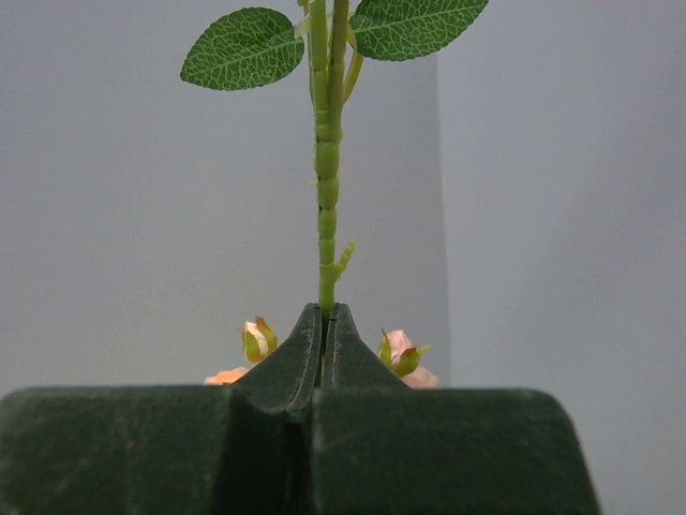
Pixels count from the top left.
camera-to-point at (638, 192) minus camera-to-point at (433, 34), in inches? Answer in a sentence.
Answer: From the camera, the point at (638, 192) is more distant than the point at (433, 34) by 9.2 in.
Which object, the point at (637, 359) or the point at (89, 358), has more distance to the camera? Answer in a sentence.
Answer: Looking at the point at (637, 359) and the point at (89, 358), the one further back is the point at (89, 358).
How far off is the point at (417, 270) from whoever took this picture, in inches? Answer in a sentence.
Answer: Measured from the camera, the point at (417, 270) is 24.7 in away.
Kindly provide the distance between the point at (89, 358) and the point at (637, 359). (in inches) Answer in a sentence.
Answer: In the real scene, the point at (89, 358) and the point at (637, 359) are separated by 23.0 in, point to point.
ok so the point at (332, 155) and the point at (247, 313), which one is further away from the camera in this shot
Answer in a sentence.
Answer: When the point at (332, 155) and the point at (247, 313) are compared by camera distance, the farther is the point at (247, 313).
Can you estimate how far the point at (433, 34) is from the point at (417, 270), in inches? Answer in a sentence.
Answer: The straight-line distance between the point at (417, 270) and the point at (433, 34) is 20.8 in.
Roughly how far is the point at (332, 155) from the point at (638, 192) in the actual scene, in inches? Answer in a sentence.
Answer: As the crow flies, the point at (332, 155) to the point at (638, 192) is 13.5 in.
